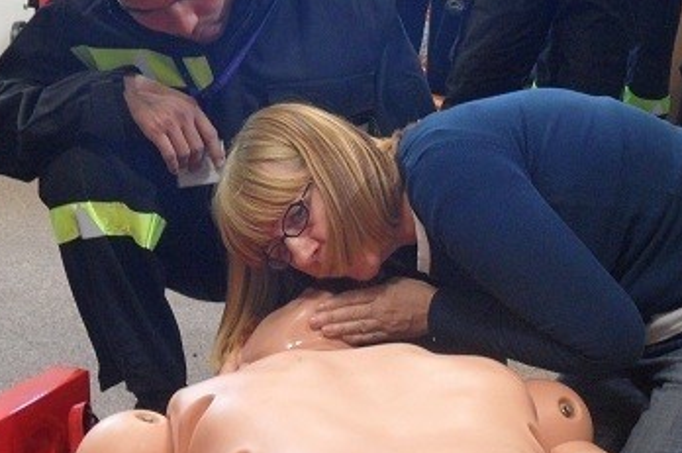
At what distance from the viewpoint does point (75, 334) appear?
8.66 ft

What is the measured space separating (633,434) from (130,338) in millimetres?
710

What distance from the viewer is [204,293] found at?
1.90m

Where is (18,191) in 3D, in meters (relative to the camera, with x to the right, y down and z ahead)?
(-1.06, -0.12, 4.11)

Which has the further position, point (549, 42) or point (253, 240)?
point (549, 42)

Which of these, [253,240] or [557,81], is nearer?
[253,240]

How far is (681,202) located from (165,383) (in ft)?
2.53

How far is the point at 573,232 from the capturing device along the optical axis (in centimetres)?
136

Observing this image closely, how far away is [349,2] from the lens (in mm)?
1861

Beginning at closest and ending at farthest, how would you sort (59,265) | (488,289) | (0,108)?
(488,289), (0,108), (59,265)

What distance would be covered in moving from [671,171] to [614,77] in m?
1.01

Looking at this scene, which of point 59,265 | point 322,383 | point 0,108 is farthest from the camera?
point 59,265

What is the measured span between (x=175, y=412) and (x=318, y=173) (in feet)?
1.13

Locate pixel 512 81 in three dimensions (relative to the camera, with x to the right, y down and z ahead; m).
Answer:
(0.36, -0.30, 2.52)

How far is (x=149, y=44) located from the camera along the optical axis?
181 cm

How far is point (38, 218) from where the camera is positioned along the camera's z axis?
3.72m

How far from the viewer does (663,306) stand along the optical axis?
4.78 ft

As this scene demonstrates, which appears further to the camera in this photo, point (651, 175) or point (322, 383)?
point (651, 175)

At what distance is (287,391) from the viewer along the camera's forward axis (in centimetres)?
105

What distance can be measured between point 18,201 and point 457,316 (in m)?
2.79

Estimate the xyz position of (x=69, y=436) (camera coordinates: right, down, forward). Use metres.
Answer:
(-0.32, 0.25, 1.48)

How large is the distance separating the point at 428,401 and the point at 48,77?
1.04 meters

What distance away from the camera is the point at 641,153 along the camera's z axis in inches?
55.7
